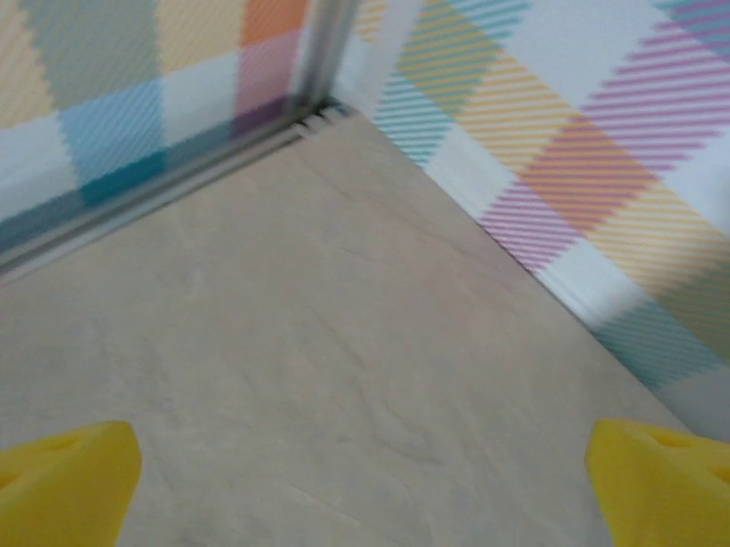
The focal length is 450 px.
From where the camera is, is pixel <50, 124> the more distant one compared to pixel <662, 516>? True or false?
True
What's the additional depth of pixel <357, 67> compared with pixel <297, 523> (inches)?
Roughly 7.6 inches
does the camera sit more than 6.5 inches from the table located at <343, 341>
True or false?
True
Could you estimate how far pixel <697, 137> is from the camera (inches)?
Roughly 13.3 inches
How far away does pixel <156, 275> sit from the point where this was shot (inches)?
Roughly 14.5 inches
